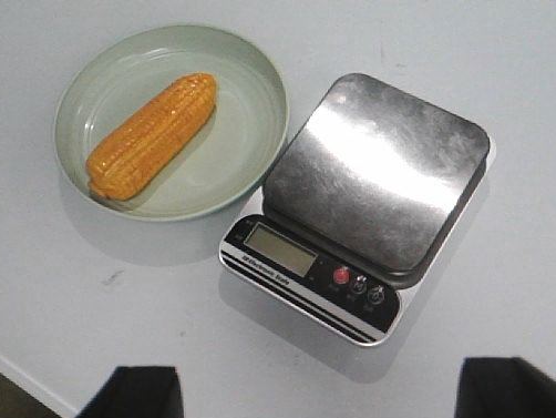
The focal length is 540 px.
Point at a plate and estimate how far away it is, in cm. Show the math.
Location: (223, 163)
Edge pixels: (55, 123), (287, 123)
Apparent size = 287 − 55 = 232 px
Physical size ≈ 19.5 cm
Depth = focal length × physical size ÷ apparent size = 540 × 19.5 ÷ 232 = 45.4 cm
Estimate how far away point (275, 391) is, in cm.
38.9
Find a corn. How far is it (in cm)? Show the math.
Location: (129, 157)
Edge pixels: (94, 192), (210, 76)
Apparent size = √((210 − 94)² + (192 − 76)²) = 164 px
Physical size ≈ 13.4 cm
Depth = focal length × physical size ÷ apparent size = 540 × 13.4 ÷ 164 = 44.1 cm
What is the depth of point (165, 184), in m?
0.456
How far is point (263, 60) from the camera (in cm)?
47.7
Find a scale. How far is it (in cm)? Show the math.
Location: (346, 226)
Edge pixels: (294, 308), (417, 99)
Apparent size = √((417 − 294)² + (308 − 99)²) = 243 px
Physical size ≈ 19.5 cm
Depth = focal length × physical size ÷ apparent size = 540 × 19.5 ÷ 243 = 43.3 cm
